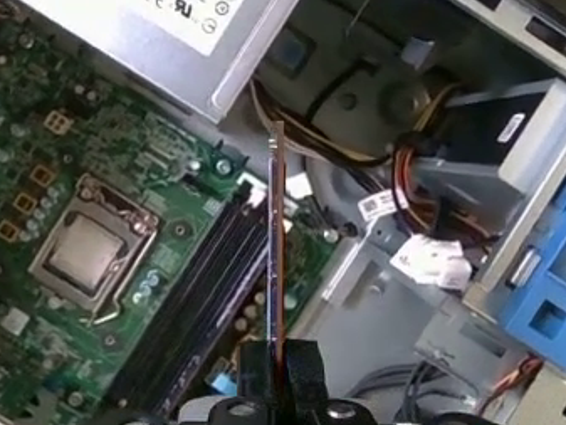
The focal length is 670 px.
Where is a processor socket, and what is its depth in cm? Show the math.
Pixel: (86, 259)
Endpoints: (68, 298), (125, 197)
Size in the image = √((125 − 68)² + (298 − 197)²) = 116 px
Physical size ≈ 6.5 cm
Depth = focal length × physical size ÷ size in the image = 670 × 6.5 ÷ 116 = 37.5 cm
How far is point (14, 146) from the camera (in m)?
0.374
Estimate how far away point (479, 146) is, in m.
0.266
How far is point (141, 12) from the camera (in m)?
0.231
